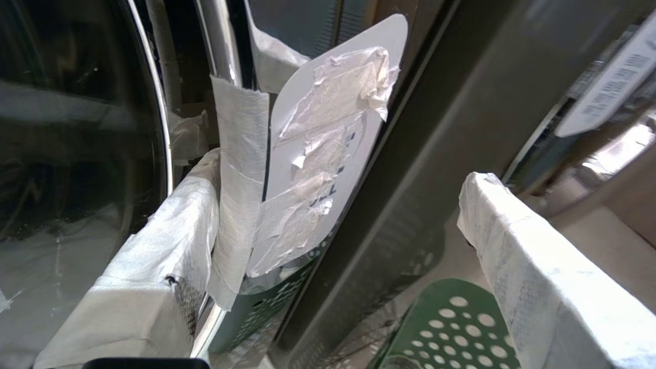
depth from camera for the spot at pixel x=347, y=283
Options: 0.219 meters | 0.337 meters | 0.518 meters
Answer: 0.337 meters
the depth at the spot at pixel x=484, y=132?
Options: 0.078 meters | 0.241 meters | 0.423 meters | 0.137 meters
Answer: 0.241 meters
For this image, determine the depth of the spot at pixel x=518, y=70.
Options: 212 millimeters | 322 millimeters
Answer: 212 millimeters
